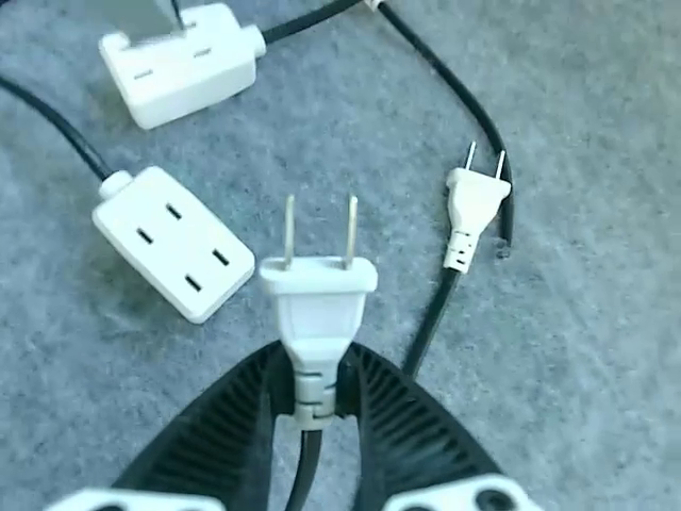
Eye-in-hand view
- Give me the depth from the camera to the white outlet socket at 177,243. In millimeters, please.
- Roughly 157 mm from the viewpoint.
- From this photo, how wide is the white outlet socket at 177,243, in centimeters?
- I'd put it at 3.0 cm.
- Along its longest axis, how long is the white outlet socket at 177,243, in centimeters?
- Maybe 5.7 cm.
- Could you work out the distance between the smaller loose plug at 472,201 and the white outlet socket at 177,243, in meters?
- I'd say 0.109 m.
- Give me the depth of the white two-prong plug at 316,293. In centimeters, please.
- 10.6 cm, roughly.
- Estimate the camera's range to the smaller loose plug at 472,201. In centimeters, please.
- Maybe 18.7 cm.
